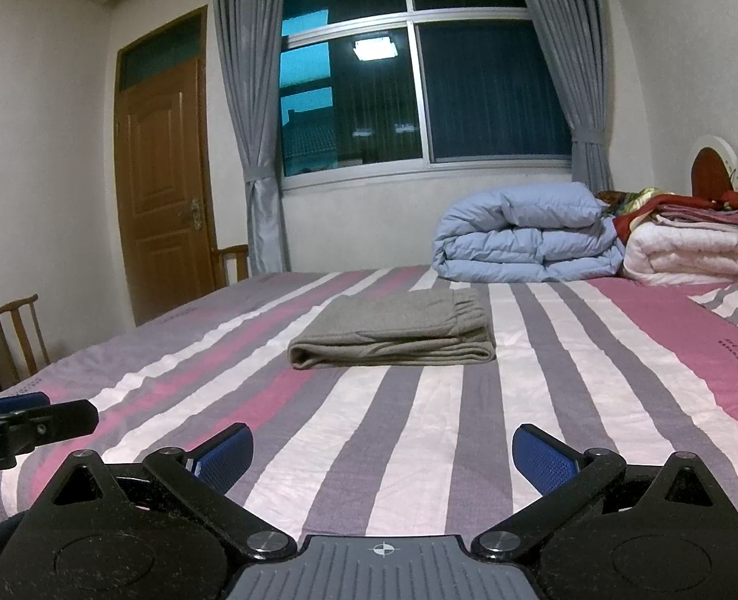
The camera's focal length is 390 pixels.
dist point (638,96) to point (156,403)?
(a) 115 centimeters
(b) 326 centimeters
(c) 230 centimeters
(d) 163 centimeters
c
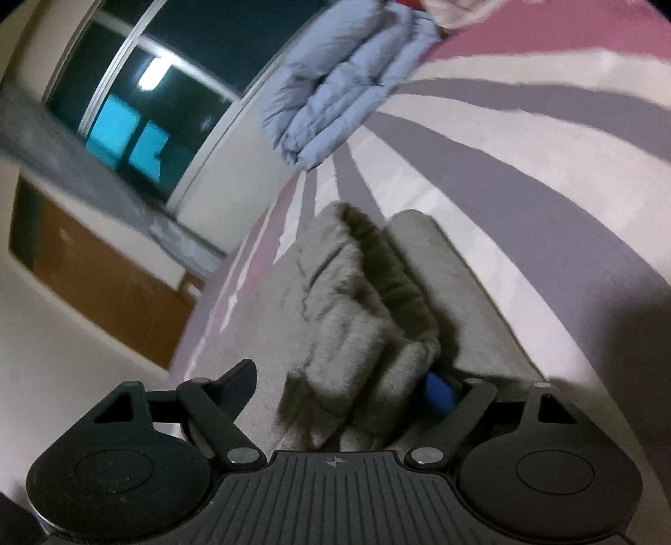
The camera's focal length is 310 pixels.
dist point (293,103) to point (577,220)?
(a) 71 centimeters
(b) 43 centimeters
a
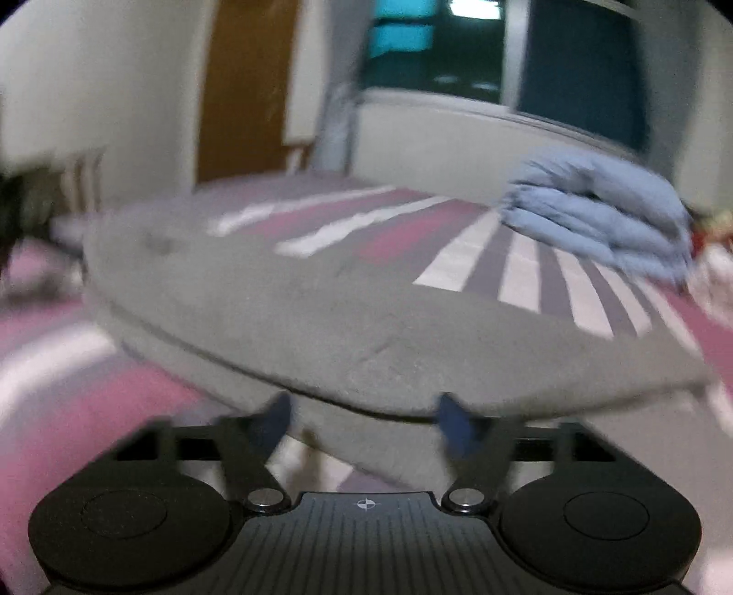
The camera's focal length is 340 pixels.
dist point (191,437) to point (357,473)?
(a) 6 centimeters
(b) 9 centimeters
b
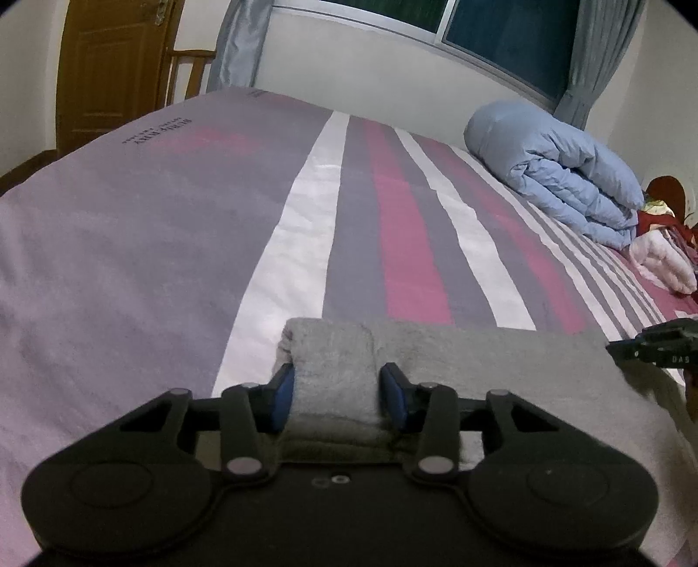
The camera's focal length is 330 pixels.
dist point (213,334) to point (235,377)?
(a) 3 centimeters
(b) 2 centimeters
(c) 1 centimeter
a
